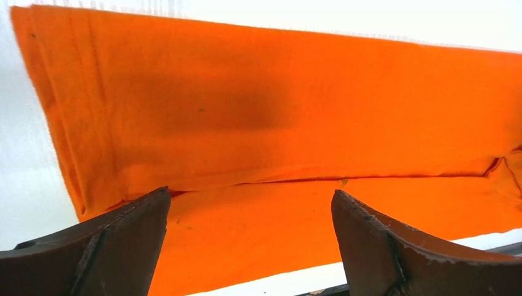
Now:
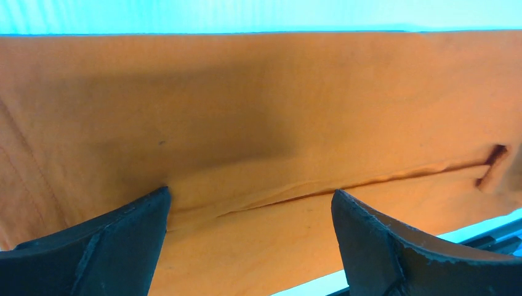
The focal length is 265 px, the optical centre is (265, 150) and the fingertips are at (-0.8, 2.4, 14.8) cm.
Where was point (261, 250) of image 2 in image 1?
[269, 224]
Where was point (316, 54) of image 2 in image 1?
[331, 52]
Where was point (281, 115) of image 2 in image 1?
[298, 100]
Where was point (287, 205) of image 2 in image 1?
[295, 184]
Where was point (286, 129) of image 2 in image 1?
[301, 113]
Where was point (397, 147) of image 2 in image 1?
[394, 145]
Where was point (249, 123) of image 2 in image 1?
[271, 103]
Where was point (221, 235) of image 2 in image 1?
[236, 202]
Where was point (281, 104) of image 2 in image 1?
[299, 90]
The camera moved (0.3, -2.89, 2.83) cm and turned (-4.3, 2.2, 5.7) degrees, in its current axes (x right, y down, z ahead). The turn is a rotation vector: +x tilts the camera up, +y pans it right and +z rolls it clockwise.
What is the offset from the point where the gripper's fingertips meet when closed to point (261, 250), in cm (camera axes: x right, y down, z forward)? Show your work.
Match in image 1: (269, 224)
Lens distortion: small
With the camera's turn undone = (269, 224) rotated by (4.3, -2.2, -5.7) degrees = (265, 203)
Parallax in y = 203 - 250 = -47 px
Pixels from centre = 203 - 150 = 53 px
Depth = (focal length × move down - pixels from centre × move ahead) / parallax = (265 × (-2.89) - 53 × 2.83) / (-47) = (-765.85 - 149.99) / (-47) = -915.84 / (-47) = 19.5 cm
Right of the camera = (x - centre x) × depth / focal length = (261 - 265) × 19.5 / 265 = -0.3 cm
Down from the camera = (y - centre y) × depth / focal length = (250 - 150) × 19.5 / 265 = 7.4 cm
From the fingertips = (right, down, depth) - fingertips = (-0.3, 7.4, 19.5) - (-0.8, 2.4, 14.8) = (0.5, 5.0, 4.7) cm
If I closed now, would that point be between the fingertips? no
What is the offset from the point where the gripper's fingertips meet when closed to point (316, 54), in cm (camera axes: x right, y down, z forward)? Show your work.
Match in image 1: (331, 52)
Lens distortion: small
With the camera's turn undone = (331, 52) rotated by (4.3, -2.2, -5.7) degrees = (311, 24)
Parallax in y = 24 - 54 = -30 px
Pixels from centre = 24 - 150 = -126 px
Depth = (focal length × move down - pixels from centre × move ahead) / parallax = (265 × (-2.89) - (-126) × 2.83) / (-30) = (-765.85 - (-356.58)) / (-30) = -409.27 / (-30) = 13.6 cm
Right of the camera = (x - centre x) × depth / focal length = (316 - 265) × 13.6 / 265 = 2.6 cm
Down from the camera = (y - centre y) × depth / focal length = (54 - 150) × 13.6 / 265 = -4.9 cm
From the fingertips = (right, down, depth) - fingertips = (2.6, -4.9, 13.6) - (-0.8, 2.4, 14.8) = (3.4, -7.3, -1.2) cm
If I closed now, would that point be between the fingertips? no
